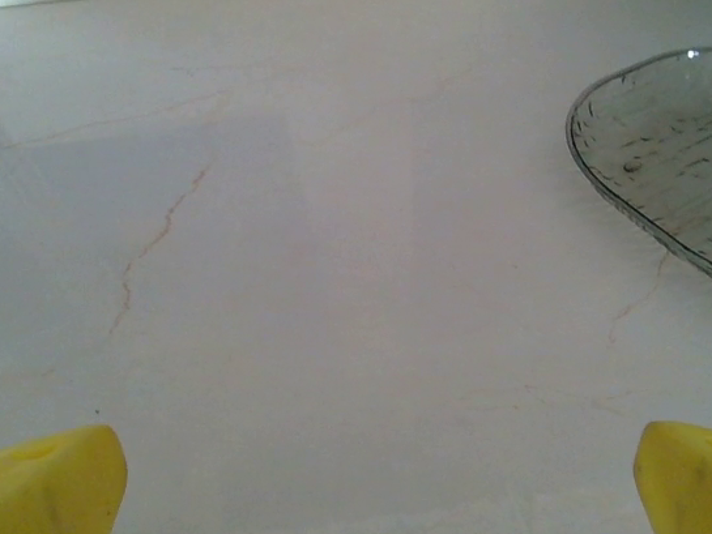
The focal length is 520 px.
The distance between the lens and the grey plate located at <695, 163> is 21.9 cm.
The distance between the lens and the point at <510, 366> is 16.8 cm.
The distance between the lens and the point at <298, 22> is 33.7 cm.
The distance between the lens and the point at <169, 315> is 19.5 cm.
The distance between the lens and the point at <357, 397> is 16.7 cm.
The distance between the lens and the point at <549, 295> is 18.4 cm.
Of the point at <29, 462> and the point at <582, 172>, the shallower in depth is the point at <29, 462>.
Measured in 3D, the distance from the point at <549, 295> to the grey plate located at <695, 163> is 10.3 cm.
